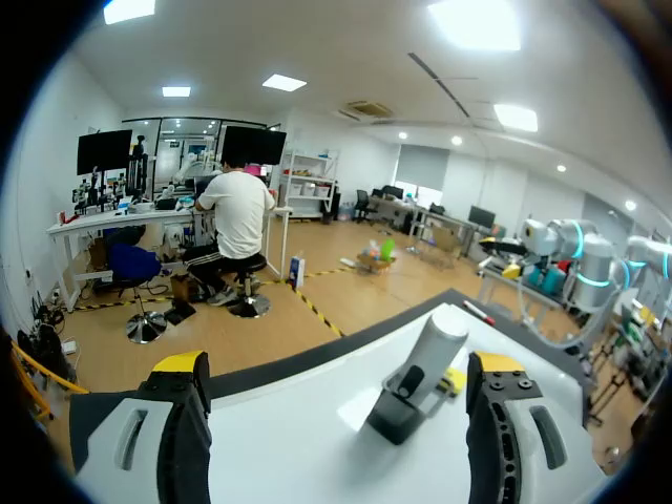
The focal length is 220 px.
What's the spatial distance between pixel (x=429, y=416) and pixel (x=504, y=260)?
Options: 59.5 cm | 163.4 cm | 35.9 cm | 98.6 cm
163.4 cm

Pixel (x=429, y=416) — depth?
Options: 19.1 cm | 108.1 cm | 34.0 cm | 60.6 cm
19.1 cm

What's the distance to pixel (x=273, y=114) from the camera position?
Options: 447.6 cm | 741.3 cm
447.6 cm

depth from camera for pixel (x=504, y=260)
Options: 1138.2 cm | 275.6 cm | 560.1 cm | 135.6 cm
135.6 cm

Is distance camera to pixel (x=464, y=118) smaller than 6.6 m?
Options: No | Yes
Yes

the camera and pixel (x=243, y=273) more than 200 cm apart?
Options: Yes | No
No

